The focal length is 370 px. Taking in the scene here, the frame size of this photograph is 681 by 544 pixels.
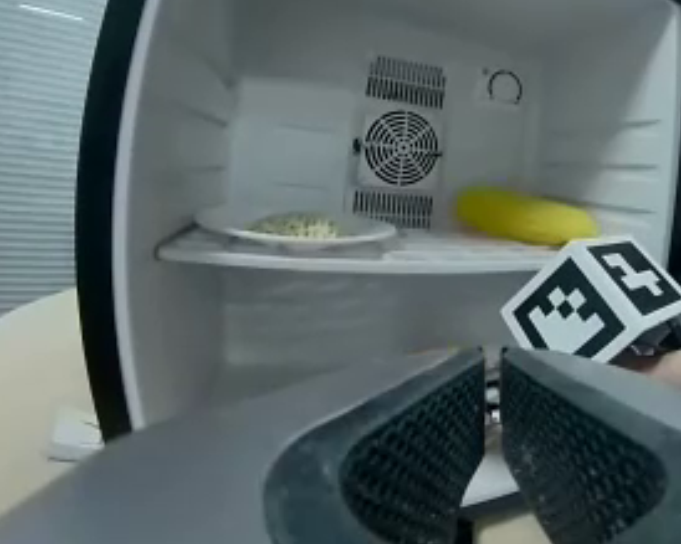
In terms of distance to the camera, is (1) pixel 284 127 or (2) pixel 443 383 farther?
(1) pixel 284 127

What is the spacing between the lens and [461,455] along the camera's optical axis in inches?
4.13

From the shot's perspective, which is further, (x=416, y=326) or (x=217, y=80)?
(x=416, y=326)

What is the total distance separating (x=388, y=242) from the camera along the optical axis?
30.7cm

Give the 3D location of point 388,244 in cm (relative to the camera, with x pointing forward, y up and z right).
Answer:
(29.8, 2.1, 3.7)

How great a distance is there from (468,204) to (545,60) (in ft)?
0.665

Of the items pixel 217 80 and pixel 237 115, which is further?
pixel 237 115

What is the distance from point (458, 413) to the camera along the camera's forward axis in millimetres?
102

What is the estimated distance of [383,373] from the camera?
4.03 inches

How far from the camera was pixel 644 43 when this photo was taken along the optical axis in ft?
0.670

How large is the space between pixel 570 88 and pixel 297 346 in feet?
1.351

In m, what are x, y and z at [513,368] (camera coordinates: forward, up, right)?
(0.099, -0.029, 0.045)

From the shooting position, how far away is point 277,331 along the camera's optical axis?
431 mm

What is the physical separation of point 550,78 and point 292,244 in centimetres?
34.4

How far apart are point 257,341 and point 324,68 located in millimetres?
291

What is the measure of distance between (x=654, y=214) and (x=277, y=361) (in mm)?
399

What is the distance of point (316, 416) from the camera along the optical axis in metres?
0.087

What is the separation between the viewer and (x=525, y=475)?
10.1cm

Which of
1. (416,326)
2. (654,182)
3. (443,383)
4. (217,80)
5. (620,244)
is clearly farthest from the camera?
(416,326)

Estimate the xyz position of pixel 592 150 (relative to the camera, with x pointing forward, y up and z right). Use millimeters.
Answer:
(292, 110, 239)

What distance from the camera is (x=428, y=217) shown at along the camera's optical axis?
1.342 feet

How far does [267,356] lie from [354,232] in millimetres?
214

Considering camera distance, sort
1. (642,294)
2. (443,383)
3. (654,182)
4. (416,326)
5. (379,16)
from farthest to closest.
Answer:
1. (416,326)
2. (379,16)
3. (654,182)
4. (642,294)
5. (443,383)
